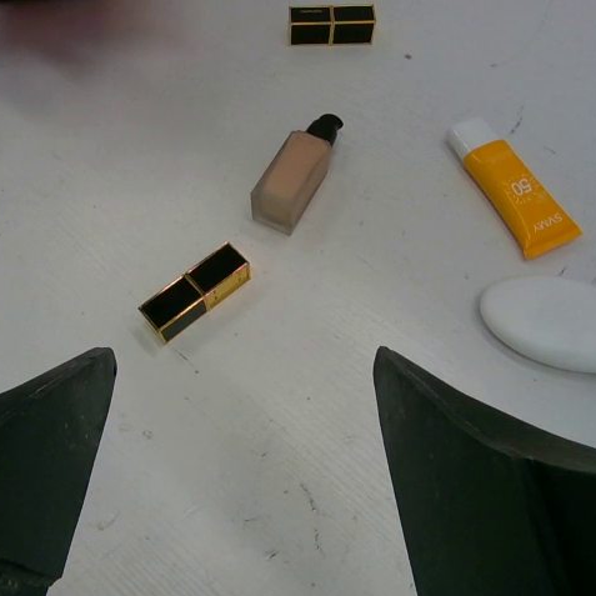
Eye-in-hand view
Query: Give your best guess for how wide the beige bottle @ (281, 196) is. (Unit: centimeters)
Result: roughly 3.8 cm
